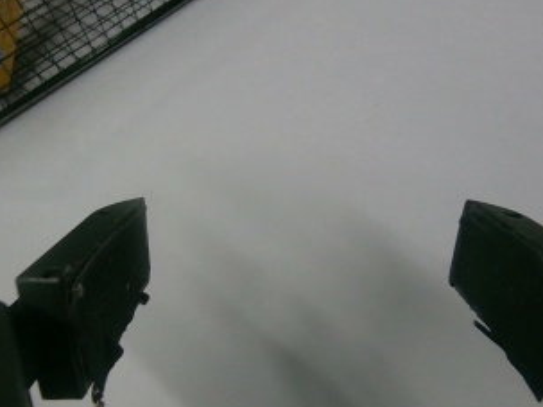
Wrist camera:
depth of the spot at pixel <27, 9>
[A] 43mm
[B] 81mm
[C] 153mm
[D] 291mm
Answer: D
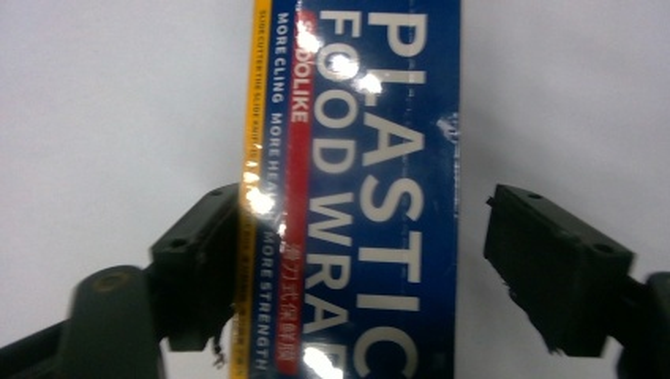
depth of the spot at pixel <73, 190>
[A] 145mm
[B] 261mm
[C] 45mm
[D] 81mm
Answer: A
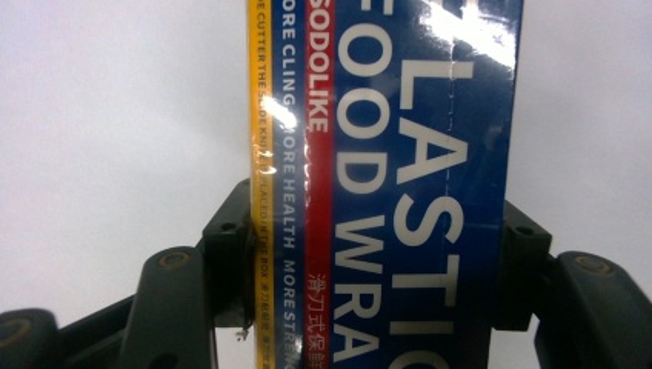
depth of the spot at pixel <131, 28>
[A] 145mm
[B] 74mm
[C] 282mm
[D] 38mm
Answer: A
